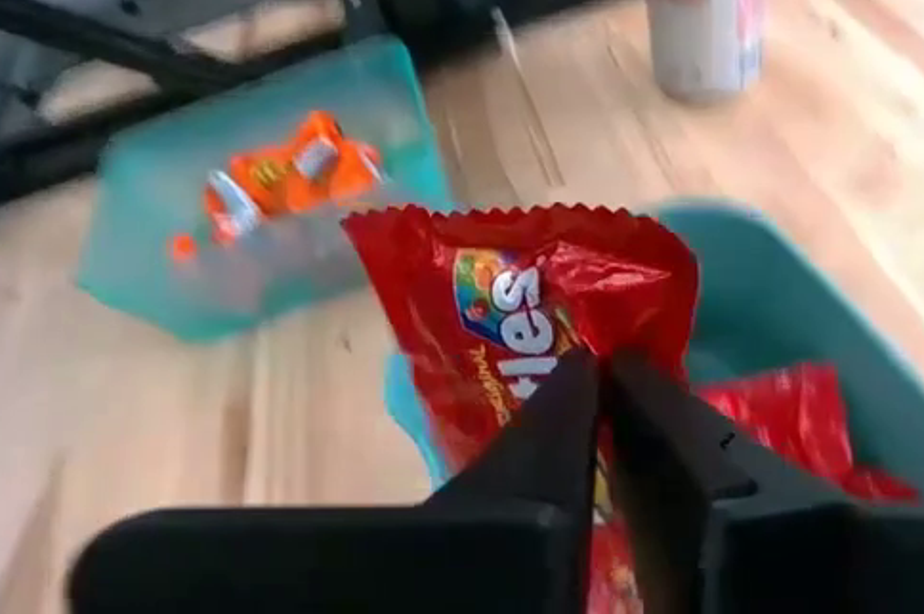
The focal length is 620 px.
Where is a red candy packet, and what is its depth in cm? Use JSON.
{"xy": [508, 286], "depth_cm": 11.2}
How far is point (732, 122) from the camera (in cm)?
36.1
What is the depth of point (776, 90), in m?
0.37
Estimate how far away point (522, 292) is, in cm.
11.1
